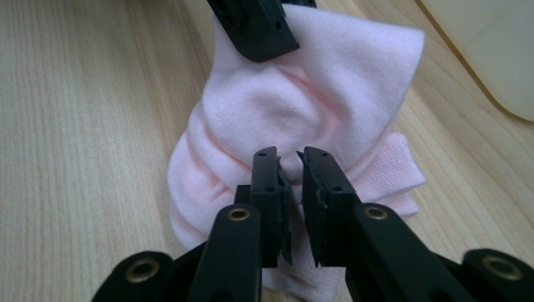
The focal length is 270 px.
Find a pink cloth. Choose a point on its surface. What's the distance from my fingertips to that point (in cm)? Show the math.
Where the fingertips would meet: pixel (288, 166), depth ≈ 11.2 cm
Pink cloth: pixel (318, 97), depth ≈ 9.6 cm
Forward = object depth - fingertip depth = 9.6 - 11.2 = -1.6 cm
Right of the fingertips ≈ 0.9 cm
Down from the fingertips ≈ -2.5 cm
Total distance = sqrt(forward^2 + right^2 + down^2) = sqrt((-1.6)^2 + 0.9^2 + (-2.5)^2) = 3.1 cm
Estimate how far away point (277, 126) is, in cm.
9.8
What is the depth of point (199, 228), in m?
0.09
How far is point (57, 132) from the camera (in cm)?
11.5
